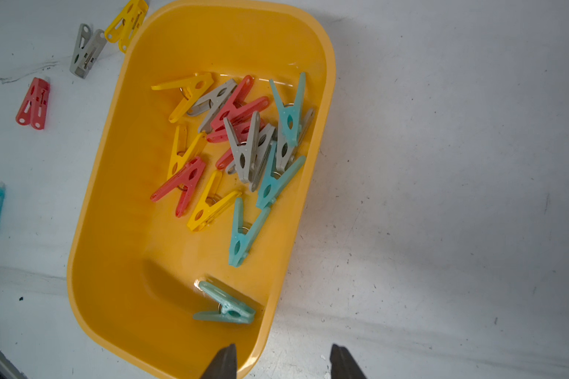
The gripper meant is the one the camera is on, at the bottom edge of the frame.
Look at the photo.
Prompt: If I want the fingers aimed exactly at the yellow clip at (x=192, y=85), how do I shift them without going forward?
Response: Jog 8.7 centimetres to the left and 8.9 centimetres up.

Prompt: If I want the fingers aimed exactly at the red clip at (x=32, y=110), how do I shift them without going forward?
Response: Jog 30.7 centimetres to the left and 6.5 centimetres up.

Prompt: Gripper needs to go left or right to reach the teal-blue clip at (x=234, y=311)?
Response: Left, judging by the image.

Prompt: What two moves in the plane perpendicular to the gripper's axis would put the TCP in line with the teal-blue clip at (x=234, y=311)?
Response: To center the teal-blue clip at (x=234, y=311) on the tool axis, the gripper moves 4.5 centimetres to the left and 7.4 centimetres down.

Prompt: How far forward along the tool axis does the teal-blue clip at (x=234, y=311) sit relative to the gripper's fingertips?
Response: Something like 9.6 centimetres.

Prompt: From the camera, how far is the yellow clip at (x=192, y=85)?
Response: Around 23.0 centimetres.

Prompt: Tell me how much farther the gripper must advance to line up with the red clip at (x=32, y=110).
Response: 25.8 centimetres.

